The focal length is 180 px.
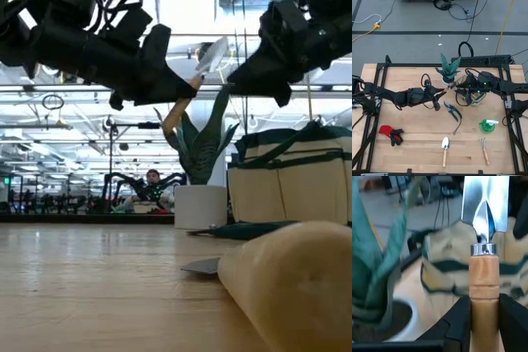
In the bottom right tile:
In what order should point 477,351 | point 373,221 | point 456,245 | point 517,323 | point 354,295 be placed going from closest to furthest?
point 517,323 → point 477,351 → point 354,295 → point 456,245 → point 373,221

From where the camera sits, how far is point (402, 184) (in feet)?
15.483

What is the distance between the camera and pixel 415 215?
3794 millimetres

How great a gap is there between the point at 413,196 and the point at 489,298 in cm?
12.2

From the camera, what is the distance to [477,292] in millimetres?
92

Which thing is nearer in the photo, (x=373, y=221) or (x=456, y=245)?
(x=456, y=245)

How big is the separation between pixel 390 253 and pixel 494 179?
0.124m

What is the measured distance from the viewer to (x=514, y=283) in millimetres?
225

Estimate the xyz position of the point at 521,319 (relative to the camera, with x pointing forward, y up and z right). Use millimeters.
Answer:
(68, -22, 32)

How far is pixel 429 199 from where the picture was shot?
427.4 centimetres

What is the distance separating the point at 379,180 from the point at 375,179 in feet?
0.399

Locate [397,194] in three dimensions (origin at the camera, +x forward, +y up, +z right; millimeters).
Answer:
(5525, 2008, -1197)

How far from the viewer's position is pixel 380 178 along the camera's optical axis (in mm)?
5690

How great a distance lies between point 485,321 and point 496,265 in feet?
0.095

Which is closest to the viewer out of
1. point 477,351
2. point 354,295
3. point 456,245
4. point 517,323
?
point 517,323

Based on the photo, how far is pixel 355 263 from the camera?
0.192 metres

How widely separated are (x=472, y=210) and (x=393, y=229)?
0.363 feet

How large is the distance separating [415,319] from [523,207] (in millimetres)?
187

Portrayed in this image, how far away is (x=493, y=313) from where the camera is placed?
8.9 cm

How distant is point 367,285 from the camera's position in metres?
0.211

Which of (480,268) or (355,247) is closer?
(480,268)

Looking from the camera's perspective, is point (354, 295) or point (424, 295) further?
point (424, 295)

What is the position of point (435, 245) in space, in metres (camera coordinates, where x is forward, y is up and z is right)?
(0.312, 0.031, -0.007)
